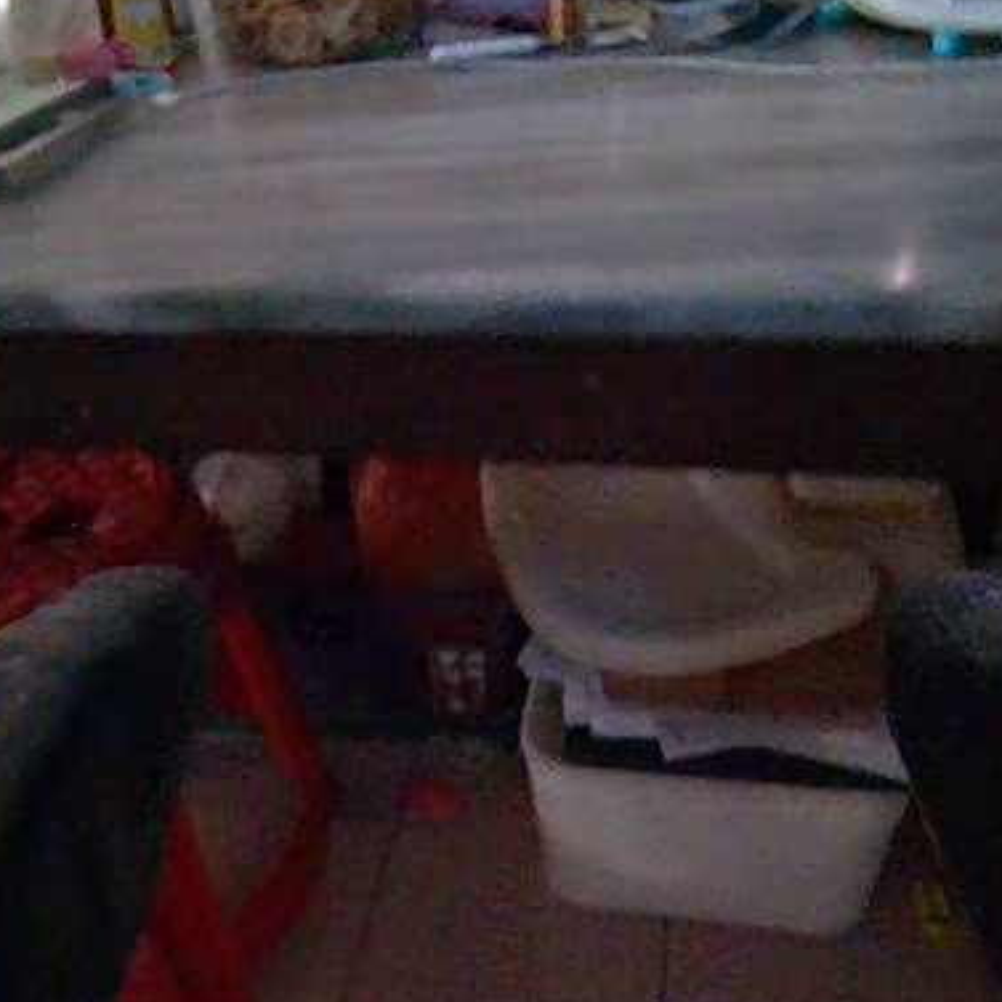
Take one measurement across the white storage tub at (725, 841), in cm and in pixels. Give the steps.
Actual span ≈ 29.0 cm
Edge pixels: (533, 785), (872, 884)
Apparent span = √((872 - 533)² + (884 - 785)²) = 353 px
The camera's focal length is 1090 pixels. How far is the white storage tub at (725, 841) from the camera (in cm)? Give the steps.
Distance from the camera = focal length × actual span / apparent span = 1090 × 29.0 / 353 = 89.5 cm
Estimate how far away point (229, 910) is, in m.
0.995
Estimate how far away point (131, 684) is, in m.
0.080
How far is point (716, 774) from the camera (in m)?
0.818
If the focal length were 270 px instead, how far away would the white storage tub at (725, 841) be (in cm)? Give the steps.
Distance from the camera = focal length × actual span / apparent span = 270 × 29.0 / 353 = 22.2 cm
